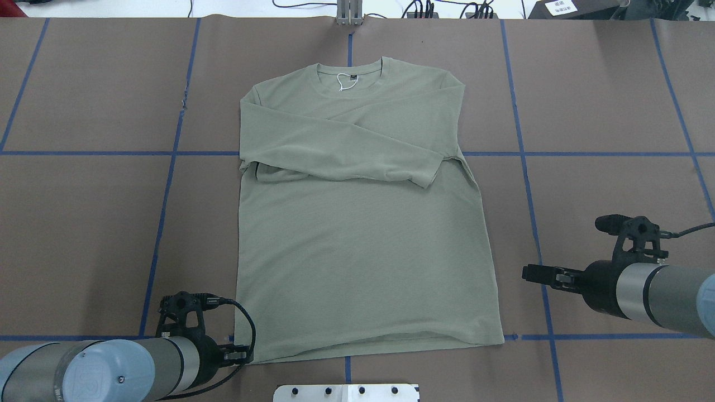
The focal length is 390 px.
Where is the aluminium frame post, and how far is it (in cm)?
(349, 12), 99.0 cm
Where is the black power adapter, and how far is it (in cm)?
(542, 9), 111.5 cm
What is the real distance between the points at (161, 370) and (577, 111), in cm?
99.1
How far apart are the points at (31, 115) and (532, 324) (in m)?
1.213
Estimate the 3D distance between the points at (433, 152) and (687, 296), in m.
0.554
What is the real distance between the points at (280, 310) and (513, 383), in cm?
46.3
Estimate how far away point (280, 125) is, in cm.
92.0
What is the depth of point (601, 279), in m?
0.521
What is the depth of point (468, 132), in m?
0.928
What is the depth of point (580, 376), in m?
0.737
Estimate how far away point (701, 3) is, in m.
1.191
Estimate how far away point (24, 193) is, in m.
0.854
